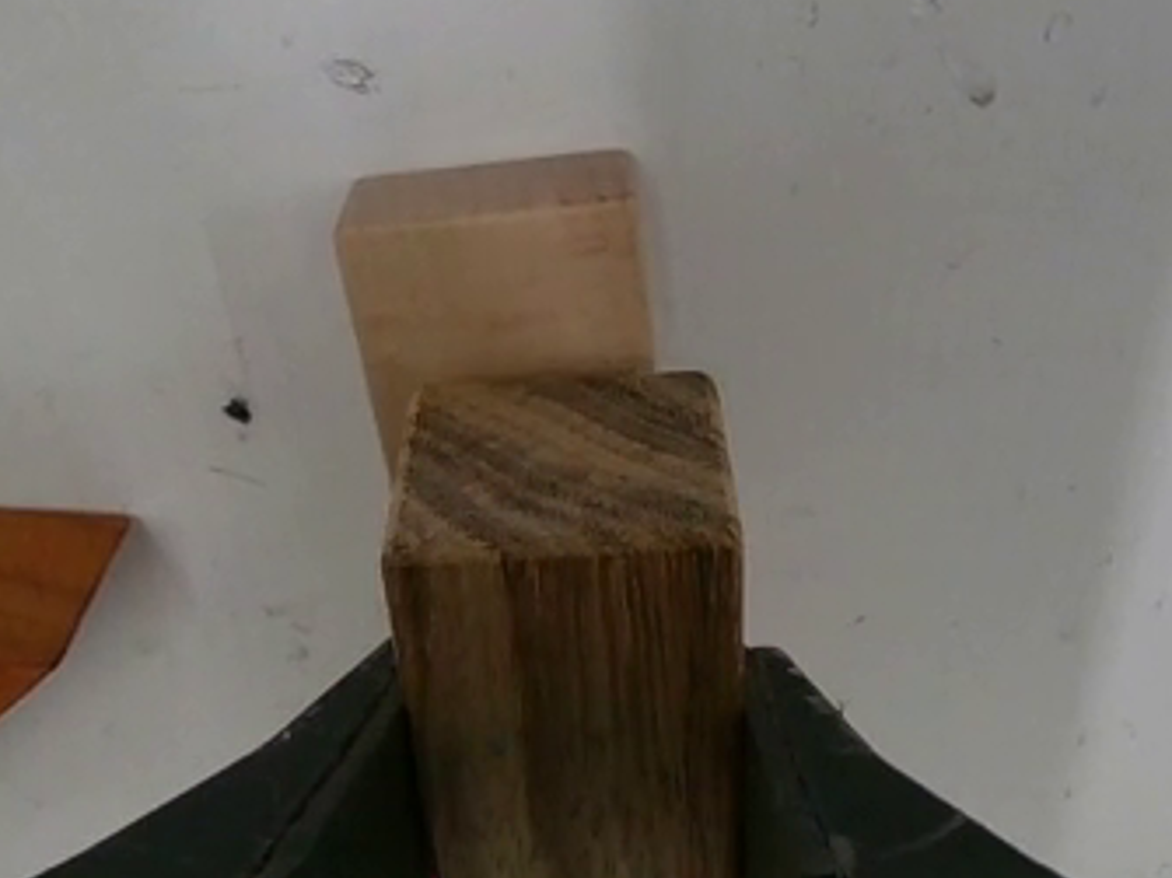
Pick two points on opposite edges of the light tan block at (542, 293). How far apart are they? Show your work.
Actual size ≈ 2.9 cm
Edges: (354, 331), (646, 273)
Size in the image = sqrt((646 - 354)^2 + (331 - 273)^2) = 298 px
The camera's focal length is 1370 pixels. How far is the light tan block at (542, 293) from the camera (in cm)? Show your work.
Distance = focal length * actual size / size in the image = 1370 * 2.9 / 298 = 13.3 cm
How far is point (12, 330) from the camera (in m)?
0.149
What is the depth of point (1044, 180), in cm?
14.4
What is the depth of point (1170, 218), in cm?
14.7
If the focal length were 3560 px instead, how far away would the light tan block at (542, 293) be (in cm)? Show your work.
Distance = focal length * actual size / size in the image = 3560 * 2.9 / 298 = 34.6 cm
